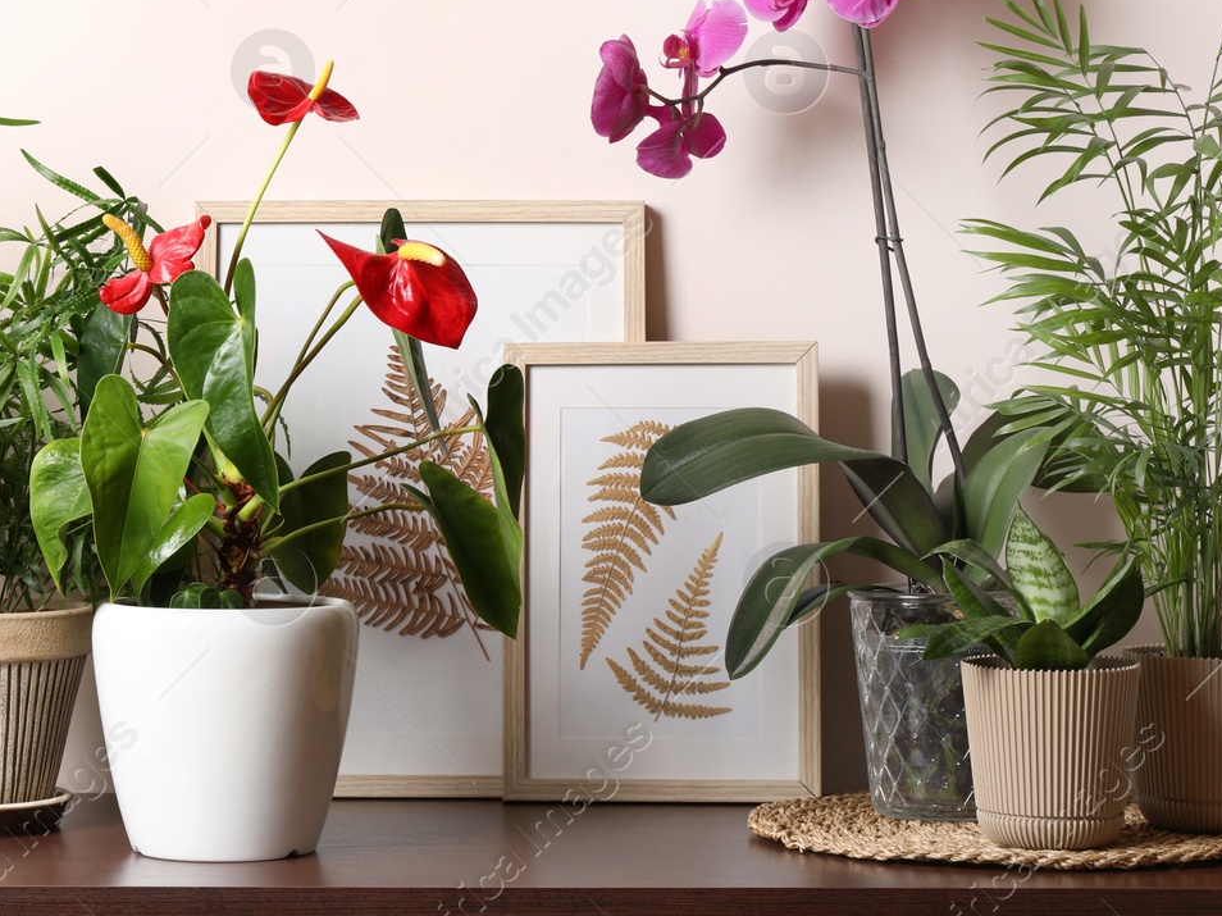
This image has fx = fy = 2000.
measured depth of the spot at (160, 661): 1.25 m
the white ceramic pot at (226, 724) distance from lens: 1.25 m
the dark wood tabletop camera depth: 1.25 m
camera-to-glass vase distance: 1.36 m
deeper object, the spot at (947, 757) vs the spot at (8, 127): the spot at (8, 127)
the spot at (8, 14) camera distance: 1.57 m
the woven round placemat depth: 1.26 m
